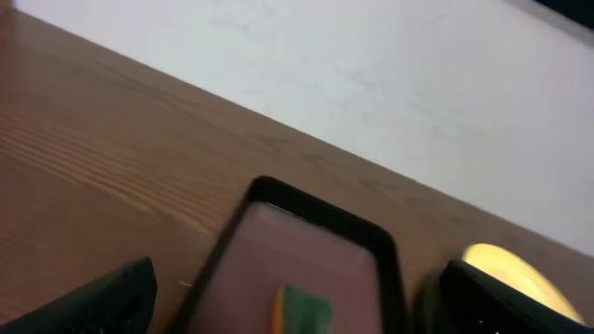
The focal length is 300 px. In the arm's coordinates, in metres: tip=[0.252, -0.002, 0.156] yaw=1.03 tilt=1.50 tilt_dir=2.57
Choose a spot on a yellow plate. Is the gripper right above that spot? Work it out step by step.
Yellow plate: at (487, 256)
Where the gripper would land: below the image
Gap right in the image ~ 0.350 m
Gap up in the image ~ 0.242 m
Image right, in the arm's axes = (cos(yaw), sin(yaw)) = (cos(1.03), sin(1.03)) = (0.515, 0.857)
Image up, in the arm's axes = (-sin(yaw), cos(yaw)) = (-0.857, 0.515)
Move = gap right * image right + gap up * image up = 0.350 * (0.515, 0.857) + 0.242 * (-0.857, 0.515) = (-0.027, 0.425) m
New position = tip + move = (0.252, -0.002) + (-0.027, 0.425) = (0.225, 0.423) m
Distance to move = sqrt((-0.027)**2 + 0.425**2) = 0.426 m
Lined up (within 0.02 m)? 0.426 >= 0.02, so no
